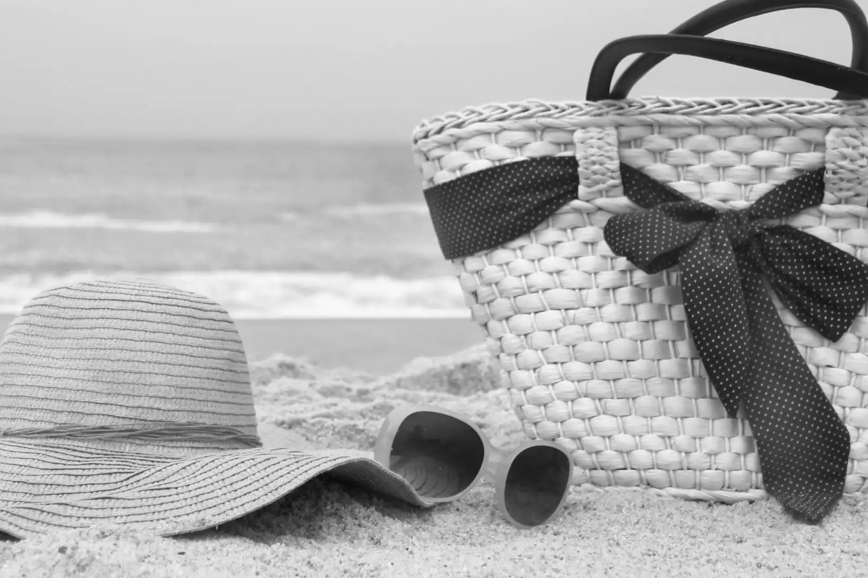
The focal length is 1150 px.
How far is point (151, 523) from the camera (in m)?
0.643
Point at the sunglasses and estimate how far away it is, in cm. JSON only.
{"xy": [473, 460], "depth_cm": 78.1}
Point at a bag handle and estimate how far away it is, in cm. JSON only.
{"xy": [752, 63], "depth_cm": 73.3}
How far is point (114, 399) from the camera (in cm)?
73.2
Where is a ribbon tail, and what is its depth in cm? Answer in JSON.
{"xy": [789, 413], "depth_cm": 77.6}
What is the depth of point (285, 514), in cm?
70.6
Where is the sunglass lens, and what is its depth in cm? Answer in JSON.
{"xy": [437, 454], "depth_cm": 79.4}
